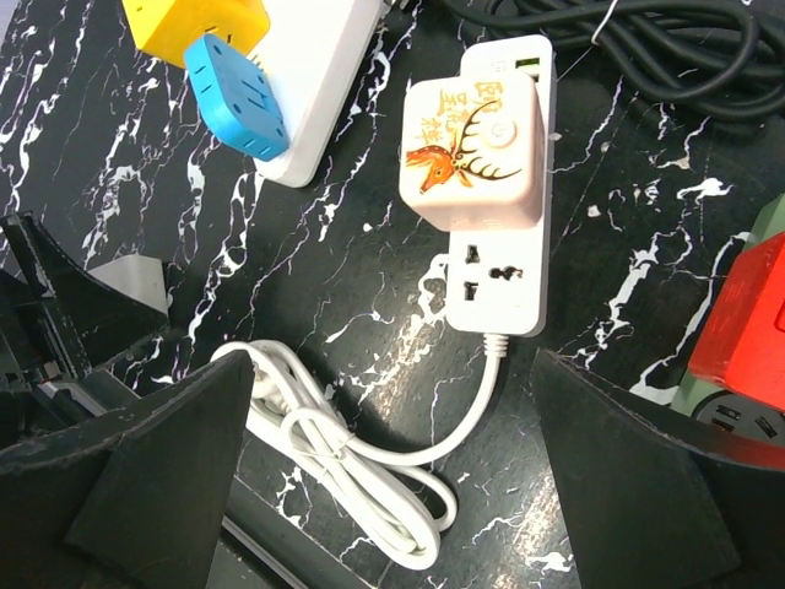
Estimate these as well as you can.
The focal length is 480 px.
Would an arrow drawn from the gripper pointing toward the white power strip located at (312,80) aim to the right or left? left
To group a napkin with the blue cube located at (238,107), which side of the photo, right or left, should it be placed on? left
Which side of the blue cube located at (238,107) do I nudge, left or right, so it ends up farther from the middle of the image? right
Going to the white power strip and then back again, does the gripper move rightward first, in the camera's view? no
